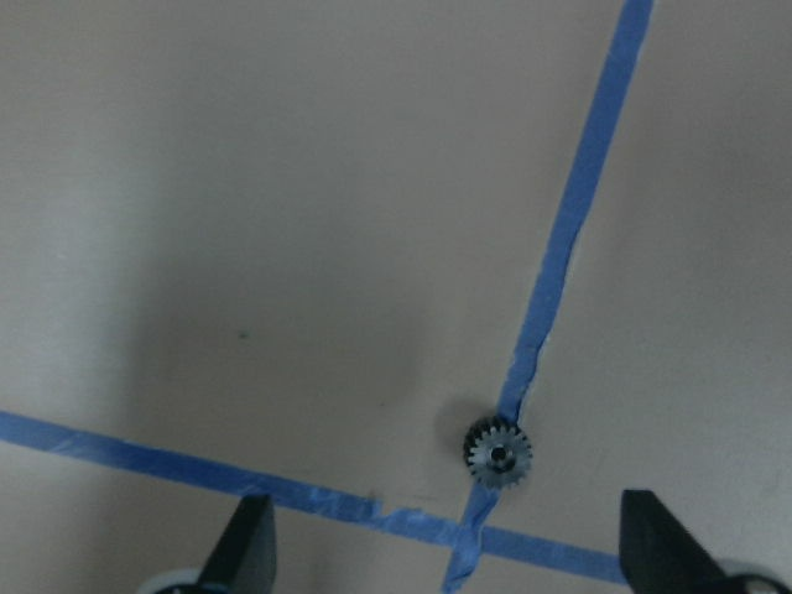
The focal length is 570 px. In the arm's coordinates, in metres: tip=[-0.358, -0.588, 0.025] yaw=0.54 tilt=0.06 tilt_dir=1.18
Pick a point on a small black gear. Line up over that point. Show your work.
Small black gear: pixel (499, 454)
Spot straight below the gripper: (431, 460)
Offset right in the picture ≈ 0.022 m
Offset up in the picture ≈ 0.003 m
Picture right, in the arm's axes = (cos(yaw), sin(yaw)) = (cos(0.54), sin(0.54)) = (0.858, 0.514)
Picture up, in the arm's axes = (-sin(yaw), cos(yaw)) = (-0.514, 0.858)
Move = offset right · picture right + offset up · picture up = 0.022 · (0.858, 0.514) + 0.003 · (-0.514, 0.858) = (0.017, 0.014) m
Target = tip + move = (-0.358, -0.588) + (0.017, 0.014) = (-0.341, -0.574) m
Distance to move = √(0.017² + 0.014²) = 0.022 m
Already lined up (within 0.02 m)? 0.022 ≥ 0.02, so no
